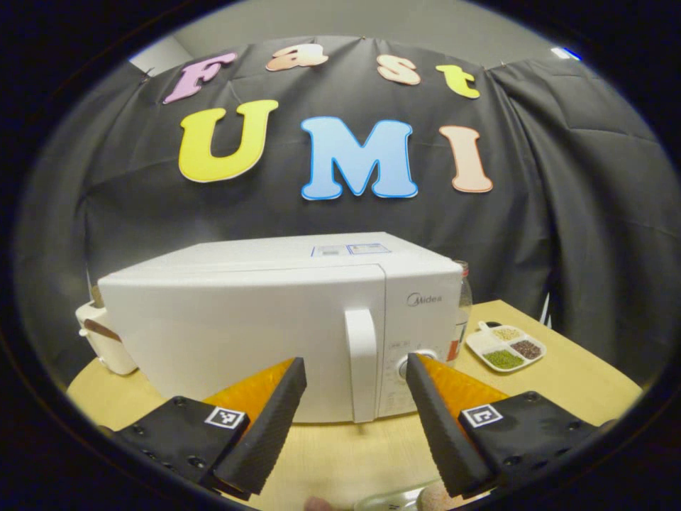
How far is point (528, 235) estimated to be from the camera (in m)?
0.686

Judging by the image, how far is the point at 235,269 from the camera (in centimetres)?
20.8

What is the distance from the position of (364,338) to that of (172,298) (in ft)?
0.612

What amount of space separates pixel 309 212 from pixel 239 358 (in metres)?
0.546

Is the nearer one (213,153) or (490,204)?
(213,153)

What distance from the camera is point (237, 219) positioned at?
0.633 m

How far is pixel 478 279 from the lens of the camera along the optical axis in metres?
0.727

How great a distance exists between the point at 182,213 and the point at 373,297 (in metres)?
0.683

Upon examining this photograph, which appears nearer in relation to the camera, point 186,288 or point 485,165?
point 186,288

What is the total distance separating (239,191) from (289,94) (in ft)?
1.406

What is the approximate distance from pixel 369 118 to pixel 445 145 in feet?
0.975

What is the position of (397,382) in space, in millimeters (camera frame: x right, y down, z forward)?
(63, 165, 214)

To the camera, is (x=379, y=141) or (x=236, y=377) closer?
(x=236, y=377)

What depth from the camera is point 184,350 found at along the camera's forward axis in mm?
185

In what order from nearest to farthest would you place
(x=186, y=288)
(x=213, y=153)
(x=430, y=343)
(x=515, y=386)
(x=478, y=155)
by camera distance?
(x=186, y=288) < (x=430, y=343) < (x=515, y=386) < (x=213, y=153) < (x=478, y=155)

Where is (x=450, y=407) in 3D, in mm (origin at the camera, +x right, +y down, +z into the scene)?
(48, 78, 71)

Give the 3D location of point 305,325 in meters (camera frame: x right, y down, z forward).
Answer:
(-0.031, 0.069, 0.188)

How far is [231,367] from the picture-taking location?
7.64 inches

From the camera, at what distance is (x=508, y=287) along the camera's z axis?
730mm

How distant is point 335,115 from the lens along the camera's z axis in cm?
60.7

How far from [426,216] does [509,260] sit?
0.414 m

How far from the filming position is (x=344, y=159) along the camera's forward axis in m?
0.647

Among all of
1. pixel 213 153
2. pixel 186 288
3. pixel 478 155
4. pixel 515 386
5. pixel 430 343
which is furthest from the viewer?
pixel 478 155
